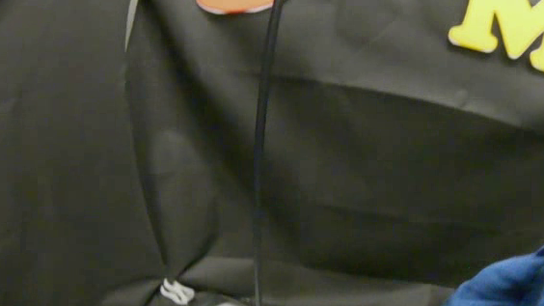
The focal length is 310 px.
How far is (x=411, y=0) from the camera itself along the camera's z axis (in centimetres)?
52.9

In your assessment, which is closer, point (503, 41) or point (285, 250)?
point (503, 41)

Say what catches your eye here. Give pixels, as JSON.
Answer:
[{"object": "thin black upright pole", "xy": [261, 116]}]

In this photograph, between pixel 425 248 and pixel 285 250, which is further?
pixel 285 250

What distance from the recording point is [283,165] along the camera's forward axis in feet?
2.418

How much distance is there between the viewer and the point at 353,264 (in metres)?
0.794

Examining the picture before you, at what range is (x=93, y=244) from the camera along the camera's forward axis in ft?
2.560

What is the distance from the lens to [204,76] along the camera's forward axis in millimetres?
710

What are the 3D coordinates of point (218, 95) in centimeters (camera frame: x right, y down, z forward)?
(-12.9, -15.8, 71.6)

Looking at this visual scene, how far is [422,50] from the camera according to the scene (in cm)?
55.7

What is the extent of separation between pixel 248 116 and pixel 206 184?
27.4 centimetres

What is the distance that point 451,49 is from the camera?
0.535 m

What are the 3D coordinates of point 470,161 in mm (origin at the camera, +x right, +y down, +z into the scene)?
(444, 2, 600)

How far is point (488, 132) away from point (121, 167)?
3.013 feet

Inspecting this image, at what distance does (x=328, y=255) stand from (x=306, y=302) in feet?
0.655

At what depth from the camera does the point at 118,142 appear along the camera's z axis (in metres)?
0.762

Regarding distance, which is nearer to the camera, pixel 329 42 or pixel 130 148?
pixel 329 42

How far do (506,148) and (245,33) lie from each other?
65.5cm
